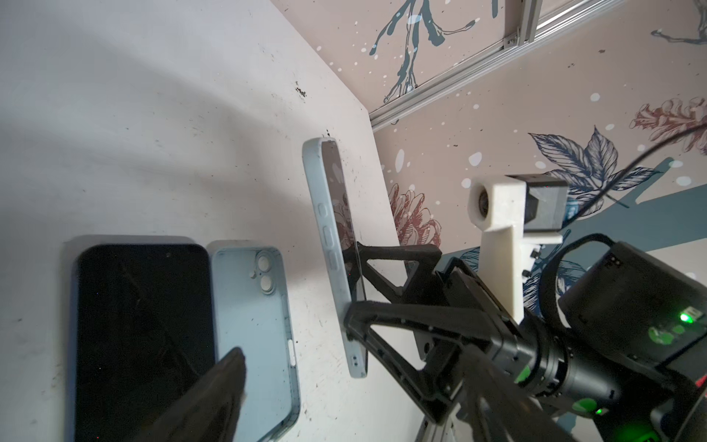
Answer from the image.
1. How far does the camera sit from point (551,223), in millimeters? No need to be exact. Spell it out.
one hundred forty-nine millimetres
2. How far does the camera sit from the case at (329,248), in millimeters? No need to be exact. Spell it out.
one hundred forty-one millimetres
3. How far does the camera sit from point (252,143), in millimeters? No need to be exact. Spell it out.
two hundred eighty-one millimetres
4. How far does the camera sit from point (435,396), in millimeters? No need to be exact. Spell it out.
one hundred forty millimetres
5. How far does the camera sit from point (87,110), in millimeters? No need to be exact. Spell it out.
one hundred fifty-nine millimetres
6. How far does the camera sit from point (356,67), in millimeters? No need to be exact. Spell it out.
six hundred four millimetres
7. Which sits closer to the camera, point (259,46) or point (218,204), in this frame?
point (218,204)
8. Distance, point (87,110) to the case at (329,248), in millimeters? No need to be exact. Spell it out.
one hundred seventy-seven millimetres
